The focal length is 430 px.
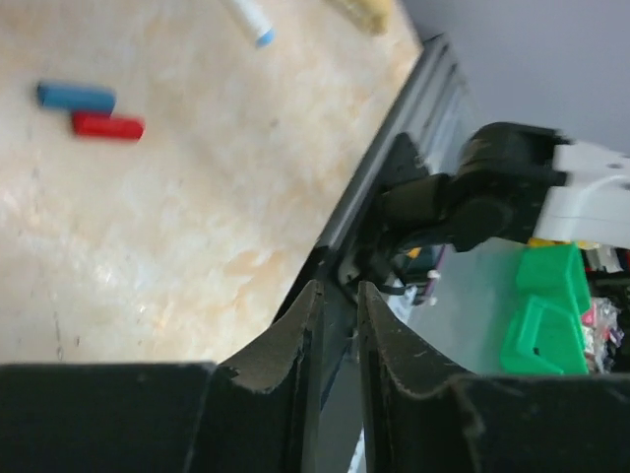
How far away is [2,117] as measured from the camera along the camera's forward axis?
0.191m

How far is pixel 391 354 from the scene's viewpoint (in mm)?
82

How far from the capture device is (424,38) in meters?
0.570

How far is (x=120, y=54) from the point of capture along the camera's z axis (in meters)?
0.233

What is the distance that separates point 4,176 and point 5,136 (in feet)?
0.059

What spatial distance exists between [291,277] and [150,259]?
0.107m

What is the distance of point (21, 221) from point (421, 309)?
0.353 m

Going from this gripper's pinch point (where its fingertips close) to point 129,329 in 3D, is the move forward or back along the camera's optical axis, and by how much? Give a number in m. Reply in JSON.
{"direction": "forward", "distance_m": 0.072}

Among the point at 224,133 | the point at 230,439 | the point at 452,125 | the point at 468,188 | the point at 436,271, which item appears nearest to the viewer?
the point at 230,439

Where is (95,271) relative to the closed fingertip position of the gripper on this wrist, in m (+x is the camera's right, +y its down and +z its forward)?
(-0.115, -0.002, 0.063)

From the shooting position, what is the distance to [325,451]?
0.304m

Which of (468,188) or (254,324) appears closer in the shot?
(254,324)

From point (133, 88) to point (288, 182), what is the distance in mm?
121

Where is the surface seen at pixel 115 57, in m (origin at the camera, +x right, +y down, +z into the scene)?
(-0.105, -0.095, 0.231)

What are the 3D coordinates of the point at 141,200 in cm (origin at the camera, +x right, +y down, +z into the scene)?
(-9.3, -1.9, 23.3)

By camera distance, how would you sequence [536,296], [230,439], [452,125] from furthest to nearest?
[536,296] > [452,125] > [230,439]

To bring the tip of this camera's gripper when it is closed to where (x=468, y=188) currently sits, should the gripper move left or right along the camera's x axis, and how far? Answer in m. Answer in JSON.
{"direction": "right", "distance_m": 0.102}

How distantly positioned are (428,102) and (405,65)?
0.054m

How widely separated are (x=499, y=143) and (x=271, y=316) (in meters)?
0.206

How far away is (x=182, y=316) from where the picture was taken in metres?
0.243

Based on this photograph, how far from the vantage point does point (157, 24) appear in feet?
0.825

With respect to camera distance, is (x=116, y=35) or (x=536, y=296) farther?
(x=536, y=296)

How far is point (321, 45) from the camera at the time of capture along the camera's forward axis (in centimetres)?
36.6

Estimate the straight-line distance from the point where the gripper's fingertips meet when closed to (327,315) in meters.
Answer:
0.180

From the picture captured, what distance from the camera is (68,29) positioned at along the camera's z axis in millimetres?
214

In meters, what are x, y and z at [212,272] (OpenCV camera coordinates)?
(-0.061, 0.022, 0.260)

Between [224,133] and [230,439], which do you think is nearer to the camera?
[230,439]
